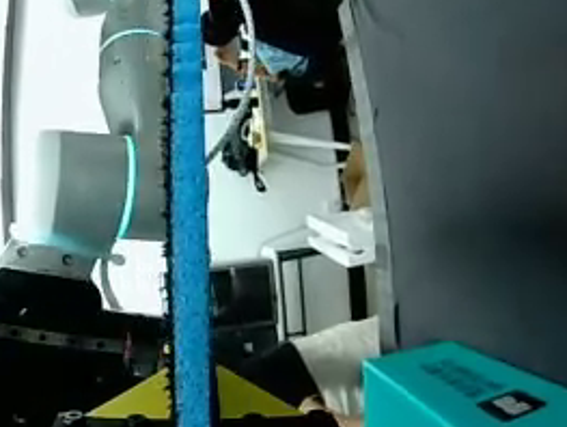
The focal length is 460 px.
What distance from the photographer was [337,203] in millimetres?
3098

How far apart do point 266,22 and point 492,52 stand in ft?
5.880

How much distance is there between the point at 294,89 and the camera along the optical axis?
2675mm

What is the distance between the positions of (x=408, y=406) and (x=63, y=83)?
3118 mm

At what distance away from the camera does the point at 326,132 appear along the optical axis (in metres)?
2.963

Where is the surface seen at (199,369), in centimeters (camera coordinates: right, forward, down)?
(-1.4, 7.4, 2.7)

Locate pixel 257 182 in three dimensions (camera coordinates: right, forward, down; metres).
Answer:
(-0.164, 2.915, -0.199)

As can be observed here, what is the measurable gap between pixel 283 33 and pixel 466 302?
1.865 m

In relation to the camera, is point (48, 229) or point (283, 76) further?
point (283, 76)

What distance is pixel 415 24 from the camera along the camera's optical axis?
0.628 meters

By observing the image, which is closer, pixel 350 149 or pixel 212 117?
pixel 350 149

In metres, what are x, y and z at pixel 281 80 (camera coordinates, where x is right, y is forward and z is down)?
(0.002, 2.357, -0.701)

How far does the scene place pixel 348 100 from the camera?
281.4 cm

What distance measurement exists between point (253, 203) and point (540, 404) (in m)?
2.725

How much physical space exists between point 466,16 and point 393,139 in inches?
12.28

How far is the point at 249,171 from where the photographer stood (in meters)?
2.946

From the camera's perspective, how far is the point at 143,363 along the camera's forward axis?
218 millimetres

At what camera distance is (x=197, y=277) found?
7.3 centimetres

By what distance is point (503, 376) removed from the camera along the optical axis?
445mm

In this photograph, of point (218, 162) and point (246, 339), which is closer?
point (246, 339)

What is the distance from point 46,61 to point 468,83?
3198 mm

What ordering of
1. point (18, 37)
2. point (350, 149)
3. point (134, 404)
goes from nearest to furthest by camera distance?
point (134, 404)
point (350, 149)
point (18, 37)

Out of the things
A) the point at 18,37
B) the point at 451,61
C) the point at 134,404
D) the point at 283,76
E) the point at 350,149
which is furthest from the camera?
the point at 18,37
